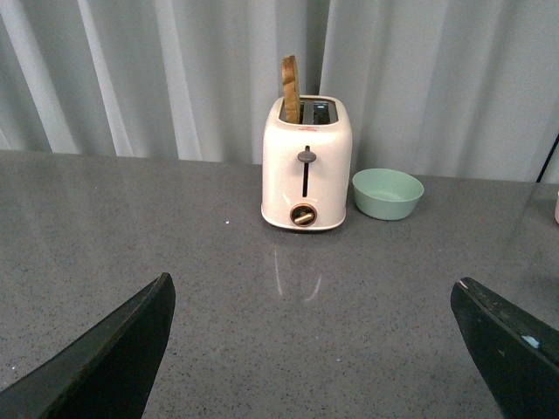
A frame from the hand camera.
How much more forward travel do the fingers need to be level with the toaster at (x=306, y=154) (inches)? Something like 13.8 inches.
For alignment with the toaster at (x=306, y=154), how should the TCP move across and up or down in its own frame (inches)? Move the gripper 1.0 inches to the right and 3.5 inches down.
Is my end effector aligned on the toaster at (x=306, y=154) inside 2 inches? No.
